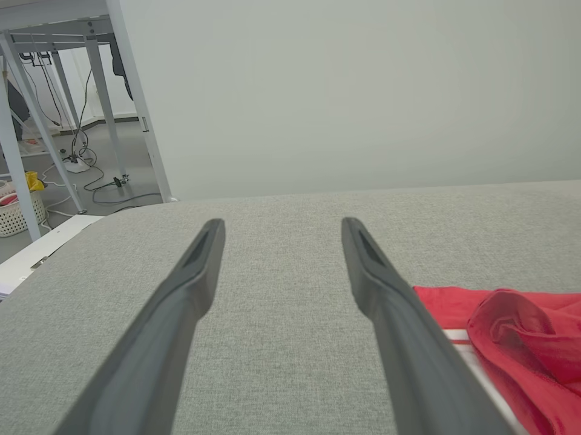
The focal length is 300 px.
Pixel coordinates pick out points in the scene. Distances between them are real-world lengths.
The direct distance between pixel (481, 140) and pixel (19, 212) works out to 1626 mm.
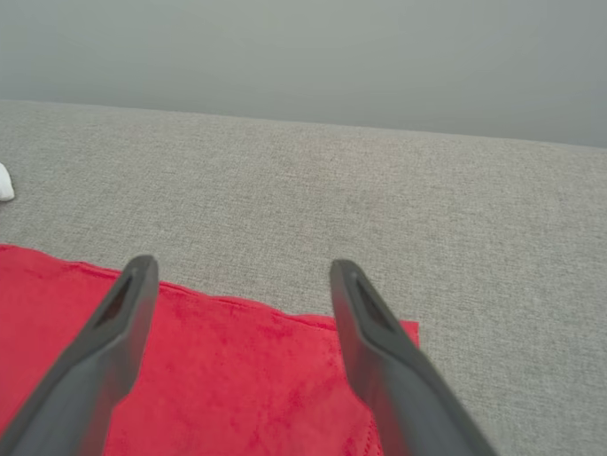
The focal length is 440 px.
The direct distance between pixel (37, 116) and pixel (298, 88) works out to 314 mm.
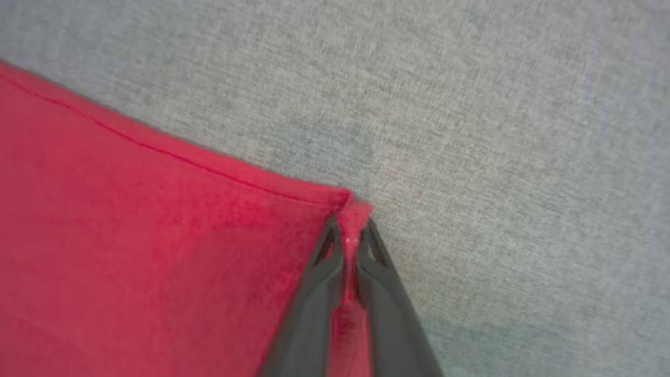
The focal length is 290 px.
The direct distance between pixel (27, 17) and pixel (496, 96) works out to 163 mm.
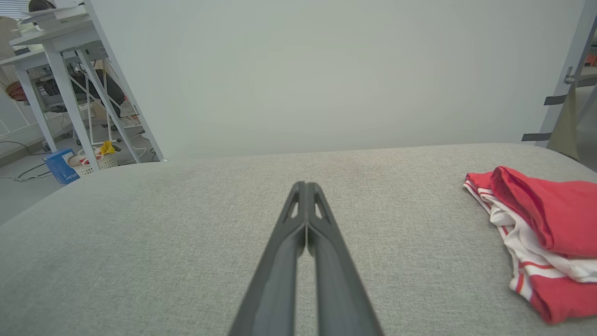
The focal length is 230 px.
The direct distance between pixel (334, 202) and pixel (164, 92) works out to 695 mm.
